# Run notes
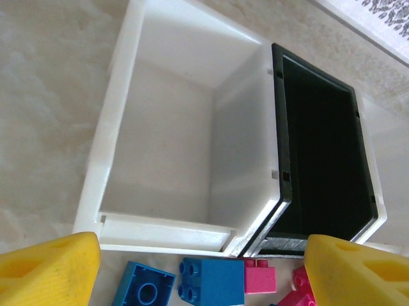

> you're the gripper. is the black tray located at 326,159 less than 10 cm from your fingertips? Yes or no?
no
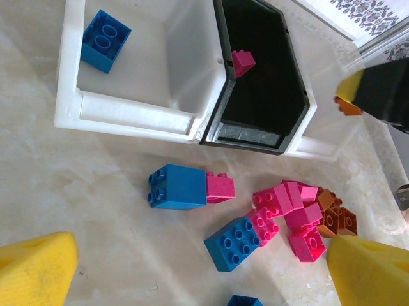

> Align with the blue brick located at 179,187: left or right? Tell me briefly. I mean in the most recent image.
I'm going with left.
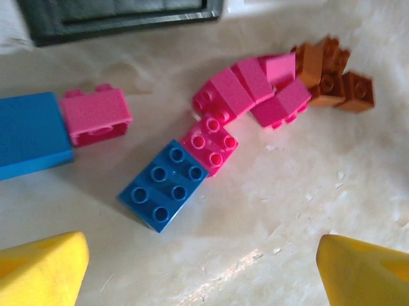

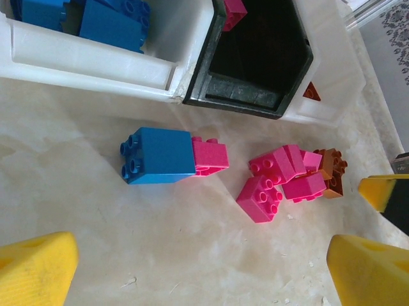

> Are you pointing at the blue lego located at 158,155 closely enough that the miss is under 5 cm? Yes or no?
yes
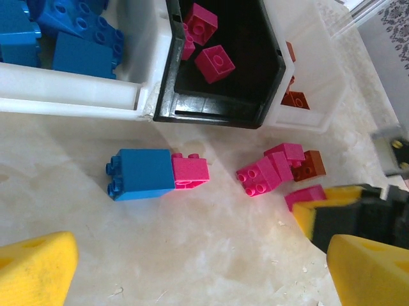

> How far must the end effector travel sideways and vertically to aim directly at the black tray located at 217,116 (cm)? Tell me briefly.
Roughly 1.4 cm to the right and 0.2 cm up.
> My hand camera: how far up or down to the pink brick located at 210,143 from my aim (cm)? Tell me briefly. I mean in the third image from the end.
Moving 0.6 cm up aligns it.
